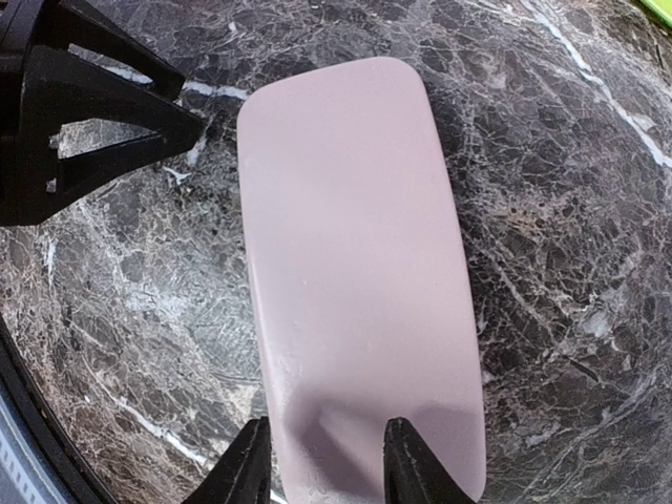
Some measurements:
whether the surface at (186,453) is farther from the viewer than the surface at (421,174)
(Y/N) Y.
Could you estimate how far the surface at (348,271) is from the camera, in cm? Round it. I'd estimate 11 cm.
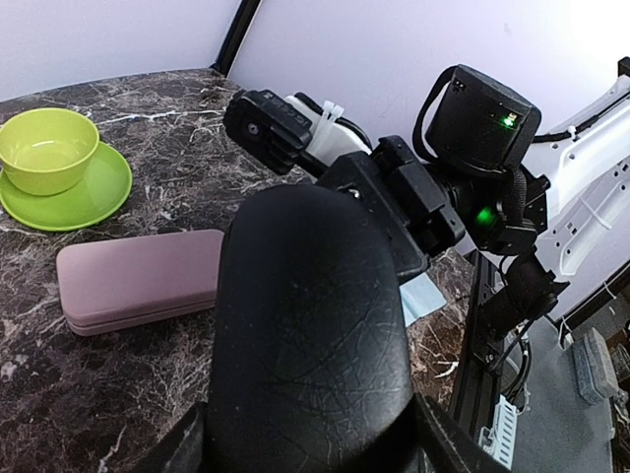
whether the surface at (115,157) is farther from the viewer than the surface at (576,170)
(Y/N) Y.
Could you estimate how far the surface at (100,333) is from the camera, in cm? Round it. I'd estimate 22 cm.
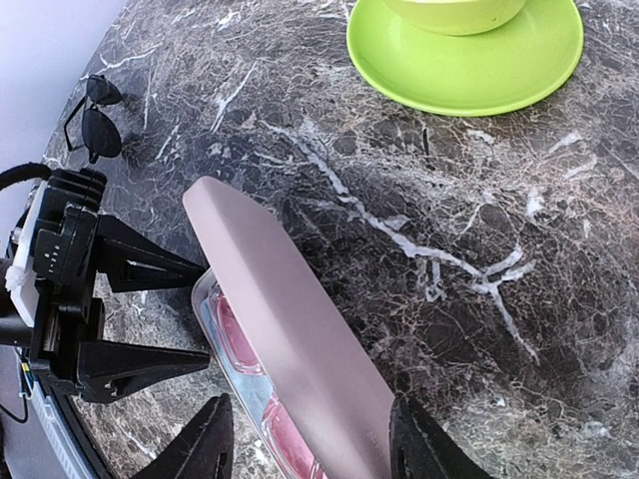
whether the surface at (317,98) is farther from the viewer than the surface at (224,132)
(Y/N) N.
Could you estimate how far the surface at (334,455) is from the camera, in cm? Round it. I'd estimate 9 cm.
